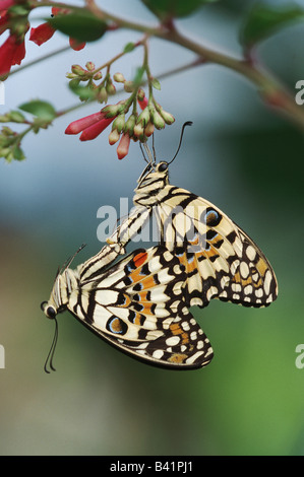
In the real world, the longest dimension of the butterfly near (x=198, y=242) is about 5.1cm.
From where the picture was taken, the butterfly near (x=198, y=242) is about 25.8cm away.
